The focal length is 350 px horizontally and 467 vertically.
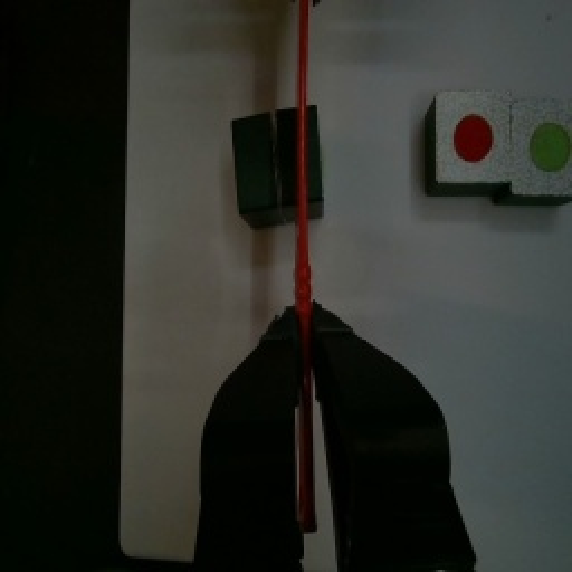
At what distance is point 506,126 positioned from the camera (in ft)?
0.580

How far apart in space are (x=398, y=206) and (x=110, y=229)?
172mm

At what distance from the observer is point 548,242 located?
19.0 cm

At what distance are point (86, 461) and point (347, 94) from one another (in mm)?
226

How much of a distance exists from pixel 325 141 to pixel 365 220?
0.041 meters

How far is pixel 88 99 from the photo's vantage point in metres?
0.215

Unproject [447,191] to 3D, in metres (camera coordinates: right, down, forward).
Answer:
(0.086, -0.039, 0.188)

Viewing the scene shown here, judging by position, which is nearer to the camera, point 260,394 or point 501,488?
point 260,394

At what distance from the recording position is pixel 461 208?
195mm

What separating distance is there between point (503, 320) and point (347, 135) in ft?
0.384

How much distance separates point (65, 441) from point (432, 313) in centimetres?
22.5

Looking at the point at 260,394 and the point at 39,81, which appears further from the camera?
the point at 39,81

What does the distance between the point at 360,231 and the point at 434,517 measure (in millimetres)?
145

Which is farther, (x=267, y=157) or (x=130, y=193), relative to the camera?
(x=130, y=193)

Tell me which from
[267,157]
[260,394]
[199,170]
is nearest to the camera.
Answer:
[260,394]

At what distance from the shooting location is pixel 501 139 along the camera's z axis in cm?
17.7

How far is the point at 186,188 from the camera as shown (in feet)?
0.688

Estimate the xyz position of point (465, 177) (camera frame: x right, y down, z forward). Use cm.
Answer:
(9.1, -4.2, 17.7)

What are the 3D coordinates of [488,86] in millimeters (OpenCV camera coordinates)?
(112, -85, 195)

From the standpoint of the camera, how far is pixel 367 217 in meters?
0.200

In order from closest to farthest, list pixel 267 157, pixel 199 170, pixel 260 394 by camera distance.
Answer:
pixel 260 394, pixel 267 157, pixel 199 170

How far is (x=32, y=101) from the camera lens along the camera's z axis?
21.7cm

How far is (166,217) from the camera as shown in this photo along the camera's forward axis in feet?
0.690
